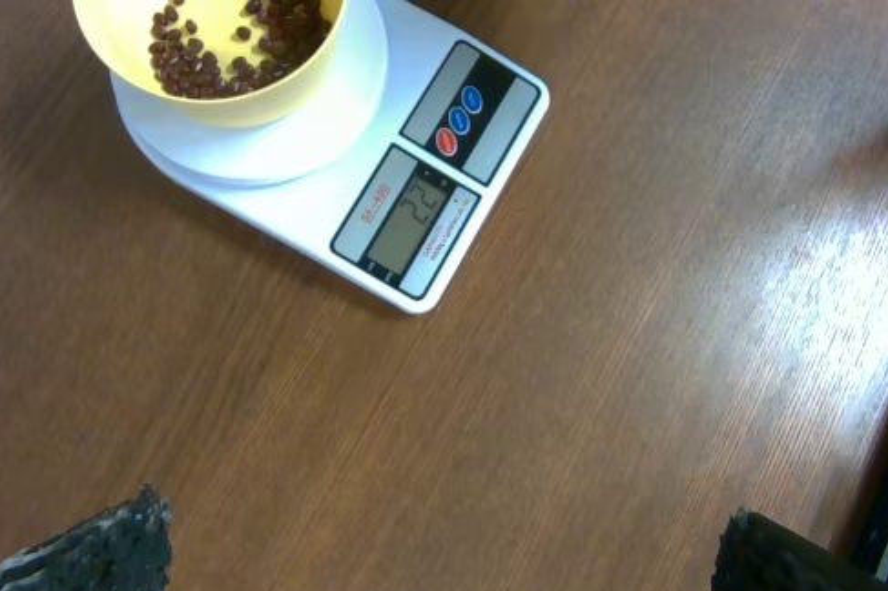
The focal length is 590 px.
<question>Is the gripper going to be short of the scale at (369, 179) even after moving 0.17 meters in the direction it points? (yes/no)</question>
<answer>Yes.</answer>
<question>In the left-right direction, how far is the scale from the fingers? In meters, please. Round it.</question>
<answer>0.04 meters to the left.</answer>
